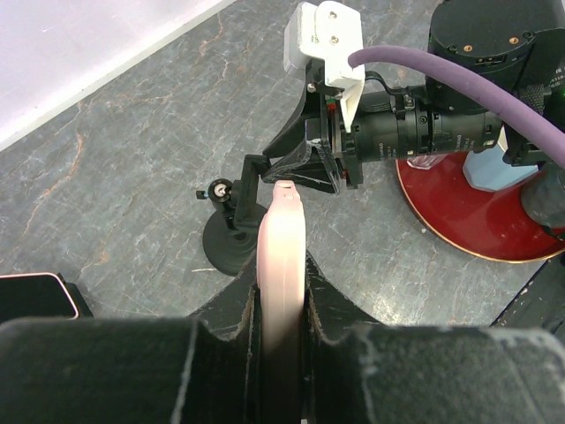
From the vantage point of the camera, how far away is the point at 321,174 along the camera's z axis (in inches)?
12.50

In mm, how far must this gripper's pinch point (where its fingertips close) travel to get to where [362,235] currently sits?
379

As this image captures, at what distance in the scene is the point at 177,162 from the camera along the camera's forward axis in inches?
21.74

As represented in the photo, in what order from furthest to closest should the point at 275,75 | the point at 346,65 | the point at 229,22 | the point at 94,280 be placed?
the point at 229,22, the point at 275,75, the point at 94,280, the point at 346,65

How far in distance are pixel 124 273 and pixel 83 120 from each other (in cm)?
28.1

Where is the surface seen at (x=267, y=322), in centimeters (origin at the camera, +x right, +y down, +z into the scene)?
(-0.5, 3.0, 9.3)

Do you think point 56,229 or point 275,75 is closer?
point 56,229

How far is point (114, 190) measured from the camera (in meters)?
0.537

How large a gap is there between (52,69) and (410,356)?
0.701m

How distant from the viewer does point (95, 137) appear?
56.8 cm

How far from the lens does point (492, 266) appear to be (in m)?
0.495

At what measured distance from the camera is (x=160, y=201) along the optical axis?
530 millimetres

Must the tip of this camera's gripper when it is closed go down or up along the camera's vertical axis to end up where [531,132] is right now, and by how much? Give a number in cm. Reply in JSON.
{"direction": "up", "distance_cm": 4.5}

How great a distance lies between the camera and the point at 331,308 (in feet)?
0.275

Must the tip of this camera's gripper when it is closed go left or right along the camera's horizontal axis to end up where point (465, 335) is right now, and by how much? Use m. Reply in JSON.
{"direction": "right", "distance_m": 0.019}

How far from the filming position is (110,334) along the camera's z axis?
0.034 m

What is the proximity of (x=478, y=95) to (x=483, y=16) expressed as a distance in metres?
0.102

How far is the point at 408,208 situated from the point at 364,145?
28.6cm

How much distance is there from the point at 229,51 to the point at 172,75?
0.364ft

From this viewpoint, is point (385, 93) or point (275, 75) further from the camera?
point (275, 75)

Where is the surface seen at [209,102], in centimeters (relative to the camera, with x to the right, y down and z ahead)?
(-13.3, -18.8, 59.0)

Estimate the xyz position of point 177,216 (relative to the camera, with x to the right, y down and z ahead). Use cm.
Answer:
(-16.6, 0.6, 52.2)

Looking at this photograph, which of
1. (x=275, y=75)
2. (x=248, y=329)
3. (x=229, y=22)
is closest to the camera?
(x=248, y=329)

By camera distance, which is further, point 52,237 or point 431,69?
point 52,237

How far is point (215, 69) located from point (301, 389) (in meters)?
0.620

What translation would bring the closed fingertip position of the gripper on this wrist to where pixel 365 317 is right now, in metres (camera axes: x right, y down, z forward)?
(0.020, 0.006, -0.069)

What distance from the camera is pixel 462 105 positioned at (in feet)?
0.750
